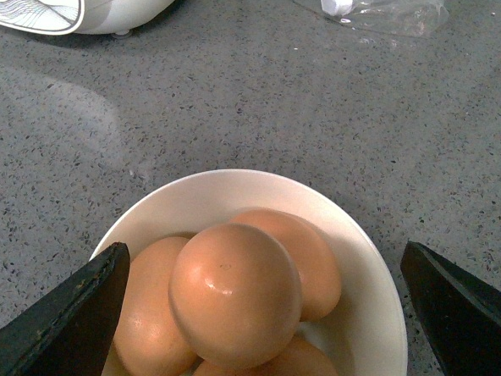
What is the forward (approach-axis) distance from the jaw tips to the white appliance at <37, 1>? approx. 18.6 cm
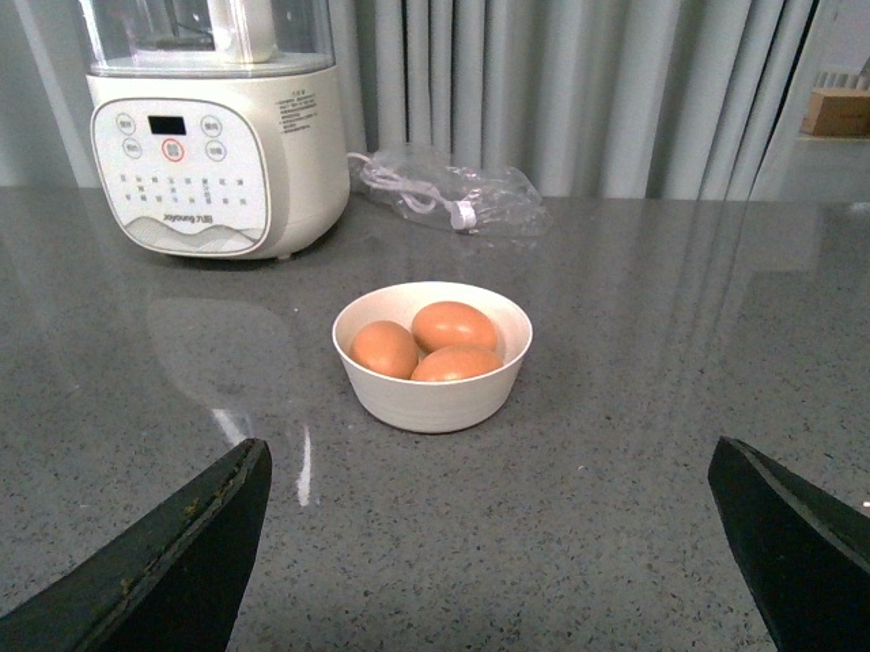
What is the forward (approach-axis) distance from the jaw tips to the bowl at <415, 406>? approx. 15.7 cm
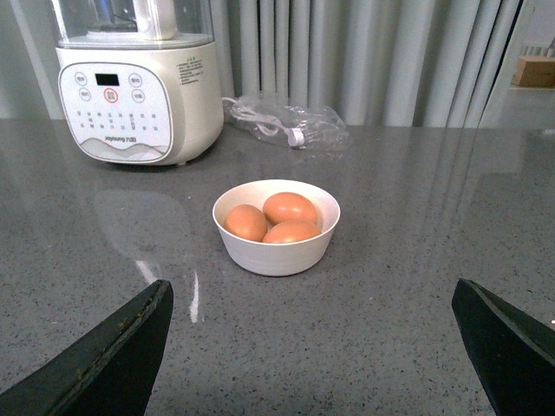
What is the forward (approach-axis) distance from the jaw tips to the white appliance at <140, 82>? approx. 37.2 cm
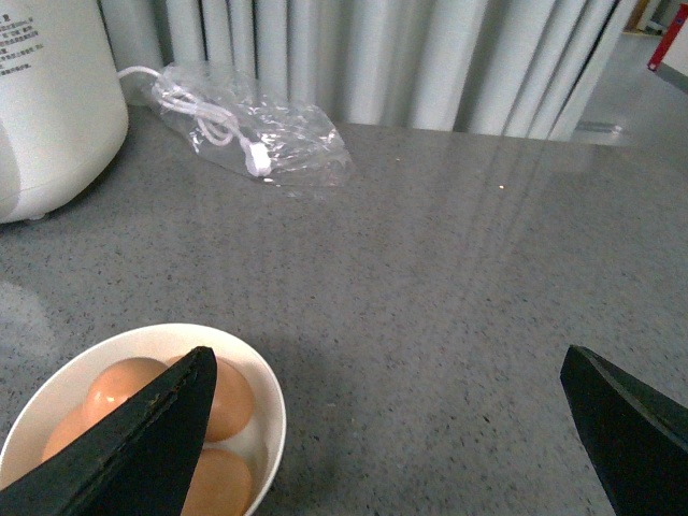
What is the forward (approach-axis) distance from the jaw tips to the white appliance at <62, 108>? approx. 25.1 cm
